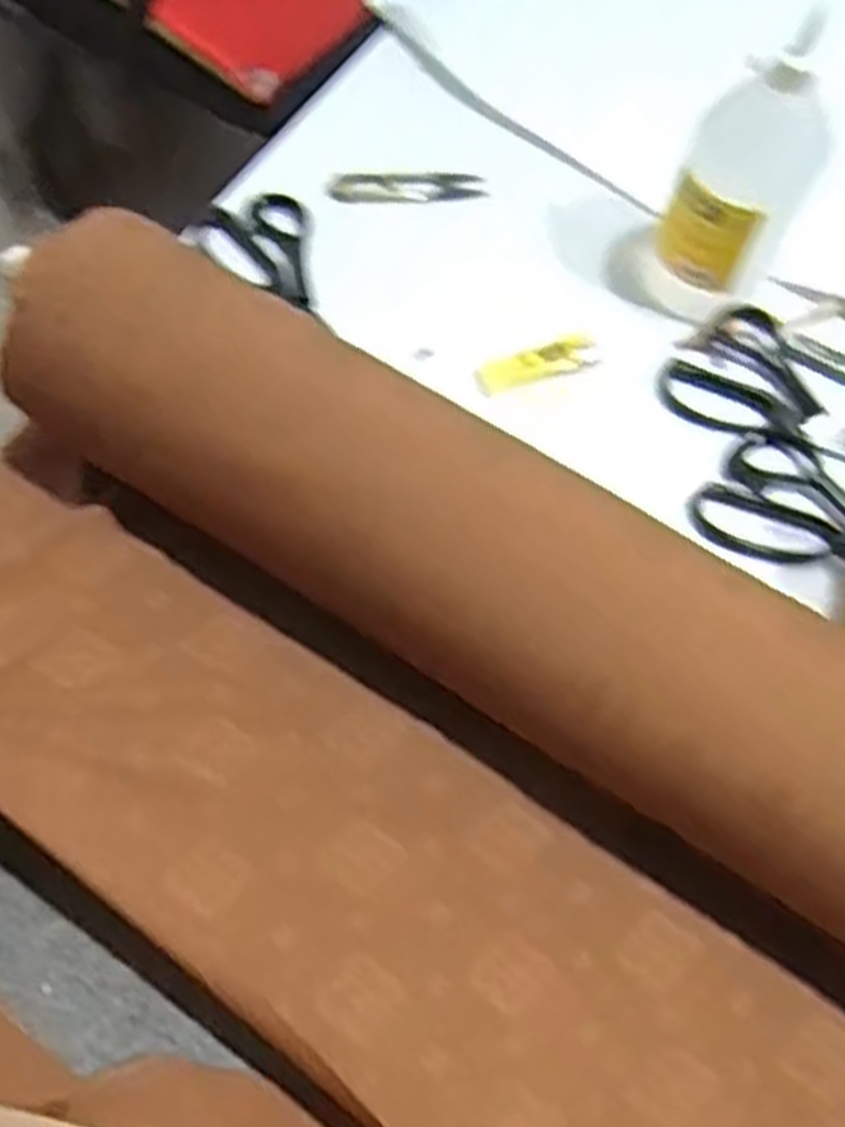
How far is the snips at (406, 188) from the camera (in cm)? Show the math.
Edges: (326, 189), (484, 187)
Actual size across the line of sight ≈ 10.7 cm
Size in the image = √((484 − 326)² + (189 − 187)²) = 158 px
Focal length ≈ 1080 px
Distance from the camera = focal length × actual size / size in the image = 1080 × 10.7 / 158 = 73.1 cm
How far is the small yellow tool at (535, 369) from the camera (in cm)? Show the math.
Edges: (475, 380), (595, 347)
Actual size across the line of sight ≈ 7.8 cm
Size in the image = √((595 − 475)² + (380 − 347)²) = 124 px
Distance from the camera = focal length × actual size / size in the image = 1080 × 7.8 / 124 = 67.9 cm
